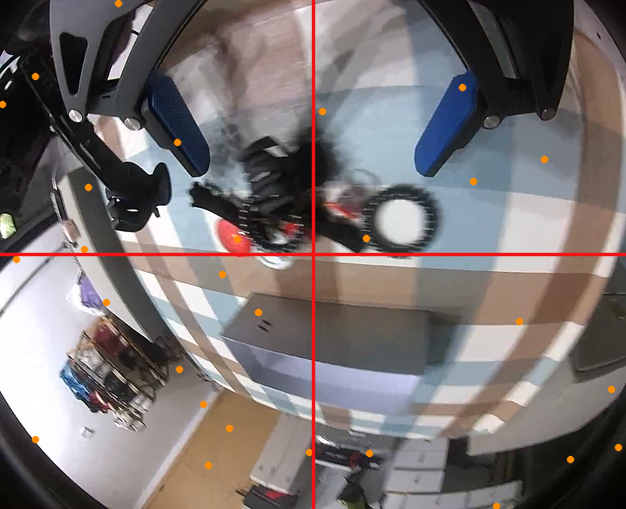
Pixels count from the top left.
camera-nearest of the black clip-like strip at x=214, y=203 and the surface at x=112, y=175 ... the surface at x=112, y=175
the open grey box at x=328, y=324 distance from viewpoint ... 19.7 centimeters
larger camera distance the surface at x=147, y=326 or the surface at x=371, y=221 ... the surface at x=147, y=326
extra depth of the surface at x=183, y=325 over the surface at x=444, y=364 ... 19.0 centimeters
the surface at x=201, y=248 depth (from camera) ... 24.9 centimeters
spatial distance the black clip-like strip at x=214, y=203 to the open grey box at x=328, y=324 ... 14.1 centimeters
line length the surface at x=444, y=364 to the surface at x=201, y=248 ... 30.4 centimeters
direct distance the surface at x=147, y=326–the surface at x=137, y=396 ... 119.8 centimeters
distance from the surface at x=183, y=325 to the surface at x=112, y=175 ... 38.6 centimeters
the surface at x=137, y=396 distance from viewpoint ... 97.7 centimeters
